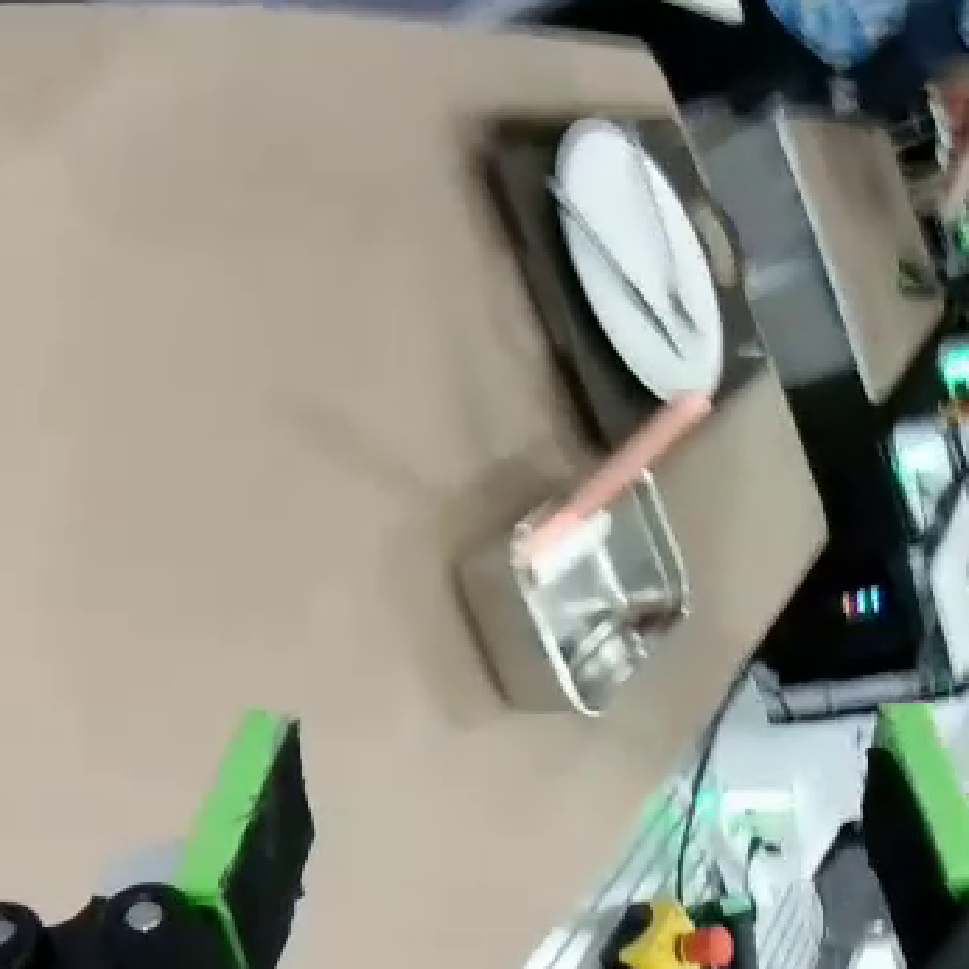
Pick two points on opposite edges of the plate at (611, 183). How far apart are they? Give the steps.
Physical span ≈ 25.6 cm
Edges: (575, 126), (699, 389)
Apparent span = √((699 − 575)² + (389 − 126)²) = 291 px
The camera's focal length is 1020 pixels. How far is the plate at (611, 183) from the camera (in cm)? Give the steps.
Distance = focal length × physical span / apparent span = 1020 × 25.6 / 291 = 89.7 cm
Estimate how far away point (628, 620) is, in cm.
70.5
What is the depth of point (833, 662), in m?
2.54
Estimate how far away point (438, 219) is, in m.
0.67
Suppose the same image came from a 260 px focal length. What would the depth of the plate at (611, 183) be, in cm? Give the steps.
Distance = focal length × physical span / apparent span = 260 × 25.6 / 291 = 22.9 cm
